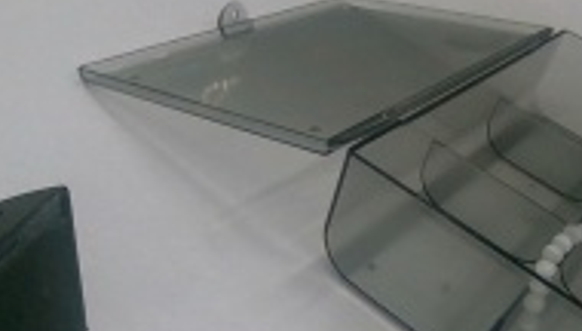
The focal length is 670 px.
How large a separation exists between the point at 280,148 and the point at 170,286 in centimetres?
8.5

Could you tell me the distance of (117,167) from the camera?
0.23 meters

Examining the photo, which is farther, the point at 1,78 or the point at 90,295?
the point at 1,78

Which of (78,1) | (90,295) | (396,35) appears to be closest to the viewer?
(90,295)

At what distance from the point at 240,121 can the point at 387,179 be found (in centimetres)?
6.0

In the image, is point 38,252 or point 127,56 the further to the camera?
point 127,56

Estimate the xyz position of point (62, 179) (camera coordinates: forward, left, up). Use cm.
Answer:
(22.0, 7.3, -0.5)

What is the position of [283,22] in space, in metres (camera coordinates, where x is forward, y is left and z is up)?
(0.347, 0.003, 0.073)

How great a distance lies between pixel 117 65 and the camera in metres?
0.28

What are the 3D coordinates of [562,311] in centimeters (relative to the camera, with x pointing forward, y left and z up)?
(16.2, -6.8, -3.7)

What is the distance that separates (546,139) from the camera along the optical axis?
1.024 feet

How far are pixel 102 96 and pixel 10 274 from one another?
7.80 inches

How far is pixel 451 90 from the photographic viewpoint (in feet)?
0.78

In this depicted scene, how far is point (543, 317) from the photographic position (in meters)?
0.17

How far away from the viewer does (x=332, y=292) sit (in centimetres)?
20.6

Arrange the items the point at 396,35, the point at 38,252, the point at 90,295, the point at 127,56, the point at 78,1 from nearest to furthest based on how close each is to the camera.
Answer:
the point at 38,252, the point at 90,295, the point at 127,56, the point at 78,1, the point at 396,35

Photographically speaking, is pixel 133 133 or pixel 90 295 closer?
pixel 90 295

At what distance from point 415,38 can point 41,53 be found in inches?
7.47

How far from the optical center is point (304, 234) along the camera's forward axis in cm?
22.5

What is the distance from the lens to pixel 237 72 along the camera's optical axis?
0.29 metres

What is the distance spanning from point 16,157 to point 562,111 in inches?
9.78

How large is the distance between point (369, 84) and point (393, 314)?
0.13 m

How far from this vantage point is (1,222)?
0.254ft
